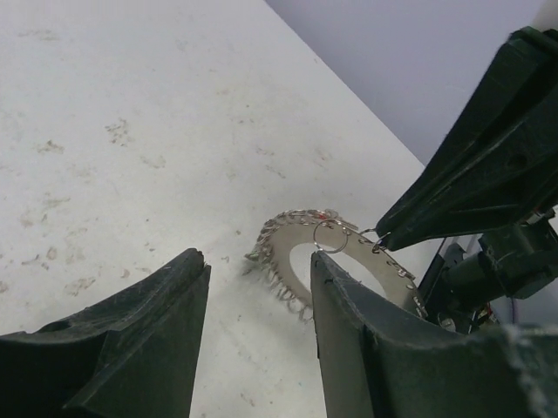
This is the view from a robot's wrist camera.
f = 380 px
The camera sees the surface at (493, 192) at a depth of 216 mm.
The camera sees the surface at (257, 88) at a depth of 570 mm.
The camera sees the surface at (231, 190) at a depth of 416 mm.
